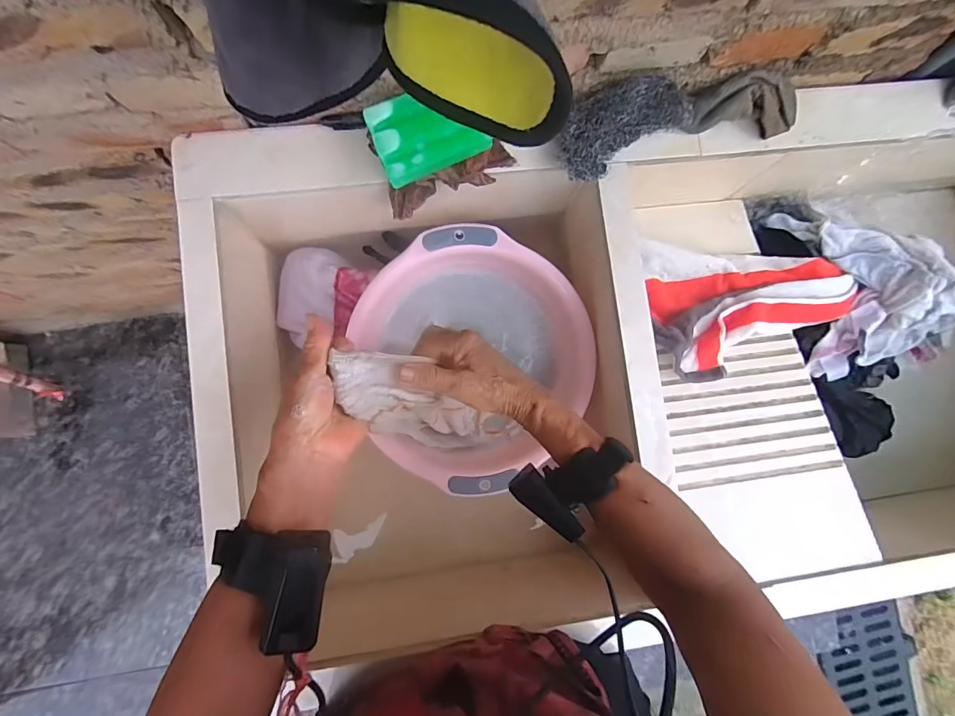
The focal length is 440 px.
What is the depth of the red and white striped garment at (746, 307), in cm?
54.4
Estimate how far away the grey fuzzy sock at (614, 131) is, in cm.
44.2
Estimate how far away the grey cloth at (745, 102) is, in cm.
47.1
